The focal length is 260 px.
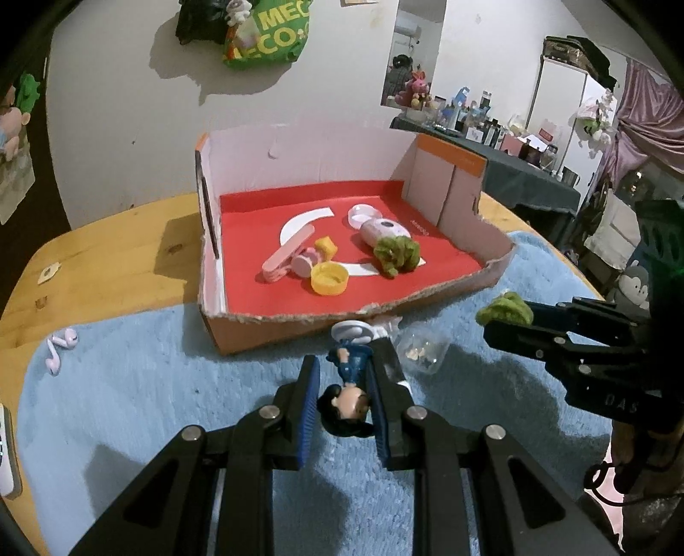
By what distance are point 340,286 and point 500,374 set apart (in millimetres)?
150

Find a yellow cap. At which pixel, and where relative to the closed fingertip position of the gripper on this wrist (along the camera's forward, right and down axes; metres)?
(328, 278), offset (0.080, -0.011, -0.049)

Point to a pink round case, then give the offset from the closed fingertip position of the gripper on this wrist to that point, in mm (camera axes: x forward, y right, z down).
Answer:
(383, 231), offset (121, 40, -99)

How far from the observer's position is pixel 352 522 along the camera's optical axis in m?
0.10

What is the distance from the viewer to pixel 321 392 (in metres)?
0.15

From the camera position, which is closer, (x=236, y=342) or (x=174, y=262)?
(x=236, y=342)

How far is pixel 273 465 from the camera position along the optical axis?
6.6 centimetres

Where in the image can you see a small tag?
(49, 272)

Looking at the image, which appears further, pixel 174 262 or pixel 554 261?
pixel 554 261

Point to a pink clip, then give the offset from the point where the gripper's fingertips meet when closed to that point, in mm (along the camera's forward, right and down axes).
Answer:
(284, 257), offset (82, -48, -68)

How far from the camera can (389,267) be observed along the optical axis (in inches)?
9.10

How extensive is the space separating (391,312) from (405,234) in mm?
112

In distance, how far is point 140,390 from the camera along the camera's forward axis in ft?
0.44

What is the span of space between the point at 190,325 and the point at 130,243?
195 mm

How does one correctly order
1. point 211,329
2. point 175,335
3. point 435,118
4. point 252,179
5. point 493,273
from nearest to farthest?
point 211,329 < point 175,335 < point 493,273 < point 252,179 < point 435,118

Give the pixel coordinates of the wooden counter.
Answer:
[107, 257]

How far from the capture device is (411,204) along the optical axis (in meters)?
0.36

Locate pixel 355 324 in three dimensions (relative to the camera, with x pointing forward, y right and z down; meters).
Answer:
(0.126, 0.006, 0.013)

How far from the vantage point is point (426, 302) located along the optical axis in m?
0.20

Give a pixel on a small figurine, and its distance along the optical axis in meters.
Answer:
(349, 385), 0.106 meters

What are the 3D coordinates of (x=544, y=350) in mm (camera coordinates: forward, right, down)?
(107, 107, 28)

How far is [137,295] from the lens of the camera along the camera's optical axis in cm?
19.6

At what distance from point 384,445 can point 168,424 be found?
0.455 feet
